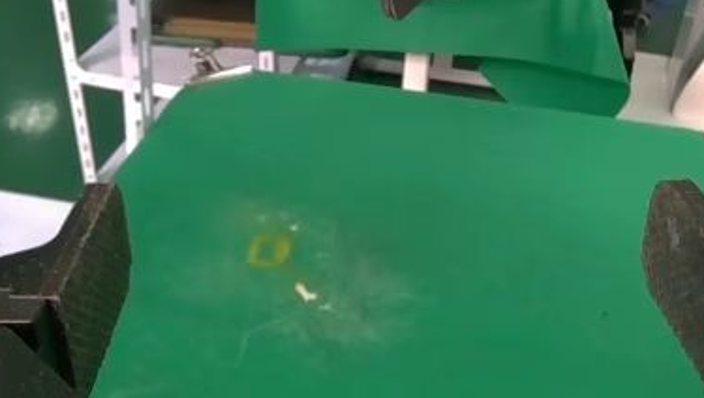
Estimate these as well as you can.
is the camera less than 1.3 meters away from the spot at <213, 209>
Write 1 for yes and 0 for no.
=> 1
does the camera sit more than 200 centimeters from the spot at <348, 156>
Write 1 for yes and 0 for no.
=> 0
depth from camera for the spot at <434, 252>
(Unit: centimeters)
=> The spot at <434, 252> sits about 66.8 centimeters away.
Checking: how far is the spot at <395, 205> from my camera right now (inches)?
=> I'd estimate 28.1 inches.
